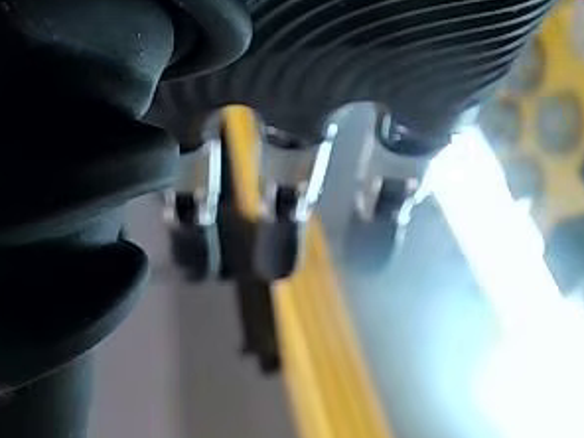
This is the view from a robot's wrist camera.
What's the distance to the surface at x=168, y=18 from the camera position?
From where the picture was taken, the surface at x=168, y=18 is about 71 mm away.
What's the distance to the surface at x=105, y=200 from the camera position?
From where the picture was taken, the surface at x=105, y=200 is about 65 mm away.
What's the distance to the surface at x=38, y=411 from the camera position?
From where the picture was taken, the surface at x=38, y=411 is about 68 mm away.
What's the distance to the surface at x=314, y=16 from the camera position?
From where the picture was taken, the surface at x=314, y=16 is about 101 mm away.
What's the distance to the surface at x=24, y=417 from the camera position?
From where the picture was taken, the surface at x=24, y=417 is about 67 mm away.
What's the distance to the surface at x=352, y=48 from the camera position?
From where the picture was taken, the surface at x=352, y=48 is about 109 mm away.
